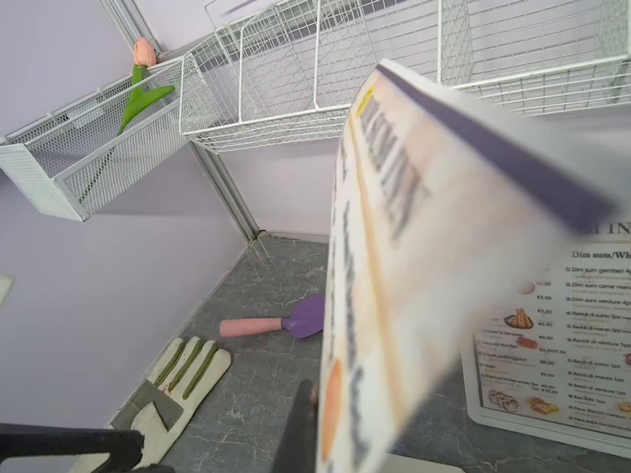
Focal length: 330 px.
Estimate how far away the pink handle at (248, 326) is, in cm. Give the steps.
Physical size ≈ 10.1 cm
Opposite edges: (220, 329), (280, 324)
Apparent size = √((280 − 220)² + (329 − 324)²) = 60 px
Depth = focal length × physical size ÷ apparent size = 330 × 10.1 ÷ 60 = 55.5 cm
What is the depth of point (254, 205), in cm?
76.2
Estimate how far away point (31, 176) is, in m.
0.412
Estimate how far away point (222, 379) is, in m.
0.510
